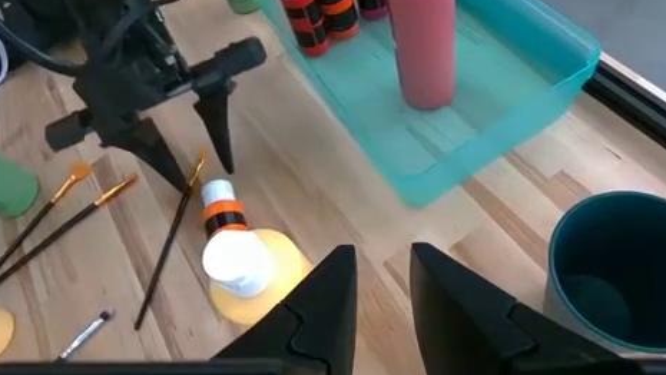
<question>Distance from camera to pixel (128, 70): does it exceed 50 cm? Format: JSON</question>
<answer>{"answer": false}</answer>
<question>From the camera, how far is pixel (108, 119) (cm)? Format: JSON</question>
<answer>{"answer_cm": 32.4}</answer>
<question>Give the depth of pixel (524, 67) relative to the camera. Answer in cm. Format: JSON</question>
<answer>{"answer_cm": 40.9}</answer>
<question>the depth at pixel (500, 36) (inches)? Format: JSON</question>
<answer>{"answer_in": 16.9}</answer>
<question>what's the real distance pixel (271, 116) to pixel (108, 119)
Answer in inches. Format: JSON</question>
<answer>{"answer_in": 6.5}</answer>
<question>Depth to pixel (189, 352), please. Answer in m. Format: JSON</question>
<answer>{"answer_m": 0.366}</answer>
